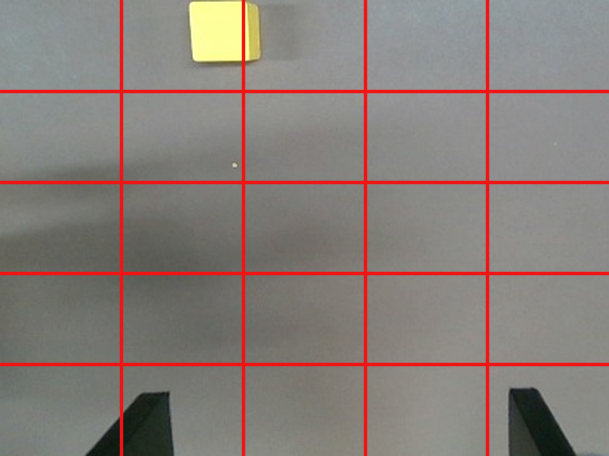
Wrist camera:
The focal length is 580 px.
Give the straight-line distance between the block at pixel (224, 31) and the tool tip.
15.5 inches
